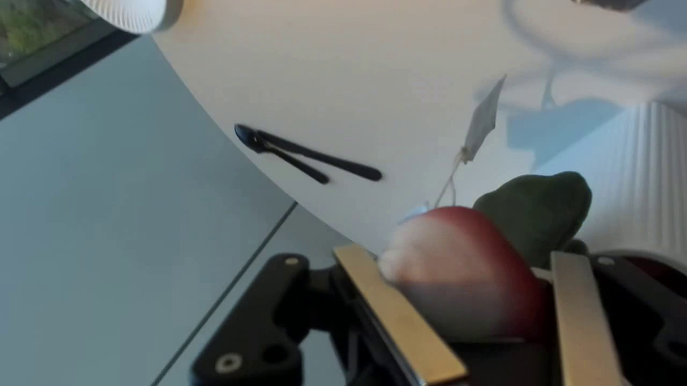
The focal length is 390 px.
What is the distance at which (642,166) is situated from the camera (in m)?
0.240

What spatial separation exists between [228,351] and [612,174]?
264mm

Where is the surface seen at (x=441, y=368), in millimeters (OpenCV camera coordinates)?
(18, 32, 72)

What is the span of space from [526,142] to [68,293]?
3.142ft

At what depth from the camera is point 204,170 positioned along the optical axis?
1.080 m

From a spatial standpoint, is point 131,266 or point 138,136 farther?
point 138,136

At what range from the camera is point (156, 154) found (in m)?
1.123

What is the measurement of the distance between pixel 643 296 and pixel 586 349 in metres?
0.037

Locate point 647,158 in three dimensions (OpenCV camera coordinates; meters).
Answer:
(0.187, -0.023, 0.244)

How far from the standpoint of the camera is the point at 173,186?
1052 mm

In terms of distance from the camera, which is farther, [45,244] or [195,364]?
[45,244]

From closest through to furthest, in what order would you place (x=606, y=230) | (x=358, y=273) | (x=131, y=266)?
(x=358, y=273) < (x=606, y=230) < (x=131, y=266)

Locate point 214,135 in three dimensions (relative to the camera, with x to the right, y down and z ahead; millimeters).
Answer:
(-383, -176, 1157)

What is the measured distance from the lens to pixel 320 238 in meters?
0.935

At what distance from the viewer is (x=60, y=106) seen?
126.6 cm

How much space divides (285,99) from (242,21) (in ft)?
0.318

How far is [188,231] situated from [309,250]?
12.04 inches

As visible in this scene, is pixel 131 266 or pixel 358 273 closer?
pixel 358 273

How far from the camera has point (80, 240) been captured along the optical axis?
0.949 metres

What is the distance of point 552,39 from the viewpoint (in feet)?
0.952

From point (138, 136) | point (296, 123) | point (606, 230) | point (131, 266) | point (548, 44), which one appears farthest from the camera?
point (138, 136)

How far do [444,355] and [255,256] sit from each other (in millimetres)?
873

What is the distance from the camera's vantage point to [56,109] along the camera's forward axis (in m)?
1.258
